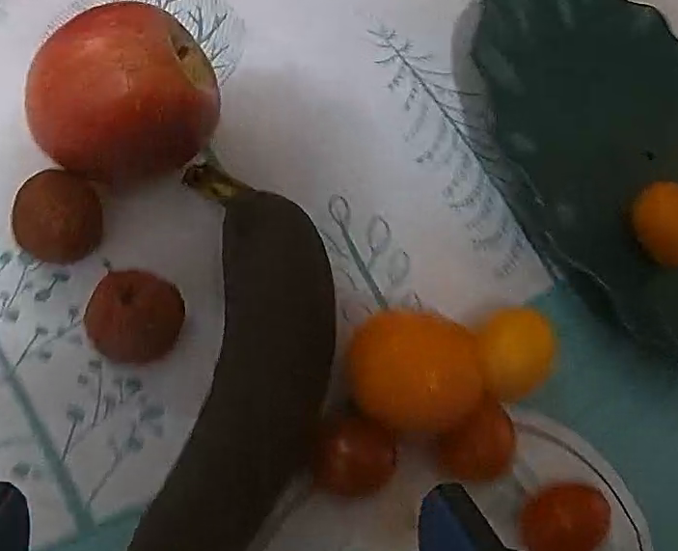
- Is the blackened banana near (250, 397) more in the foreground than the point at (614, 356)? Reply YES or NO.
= YES
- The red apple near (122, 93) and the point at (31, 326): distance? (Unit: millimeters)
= 84
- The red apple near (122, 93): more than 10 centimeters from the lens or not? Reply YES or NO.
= YES
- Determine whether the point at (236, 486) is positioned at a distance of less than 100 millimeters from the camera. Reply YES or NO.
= NO
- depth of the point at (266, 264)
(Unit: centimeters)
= 18.5
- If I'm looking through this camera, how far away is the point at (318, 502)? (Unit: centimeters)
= 18.6
